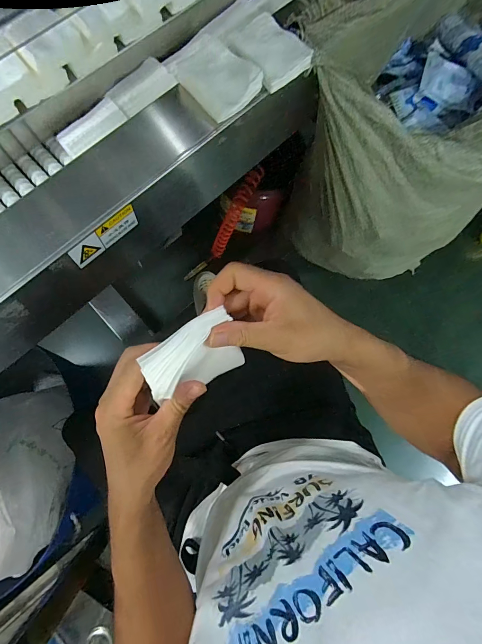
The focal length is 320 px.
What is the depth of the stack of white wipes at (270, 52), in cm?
45.1
